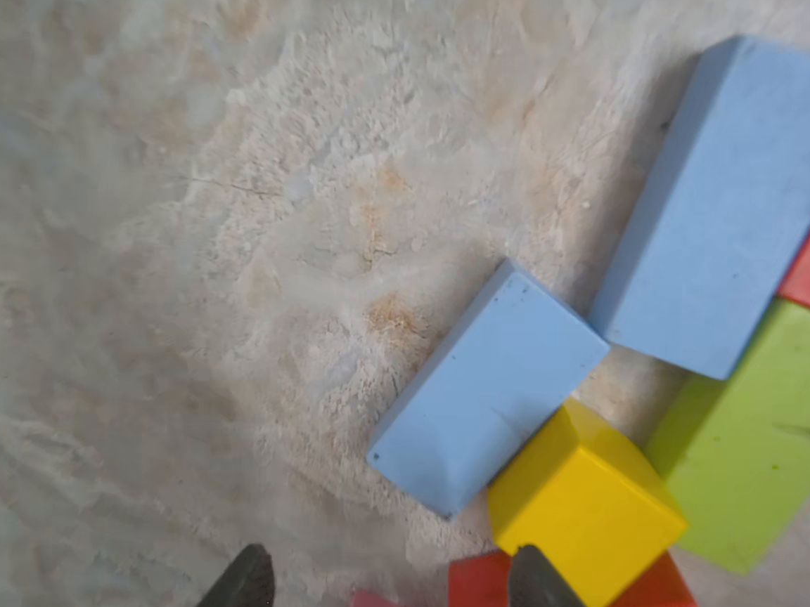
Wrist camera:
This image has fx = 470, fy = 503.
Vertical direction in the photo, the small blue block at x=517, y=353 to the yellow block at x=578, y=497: down.
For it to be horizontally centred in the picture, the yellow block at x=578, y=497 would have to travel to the left.
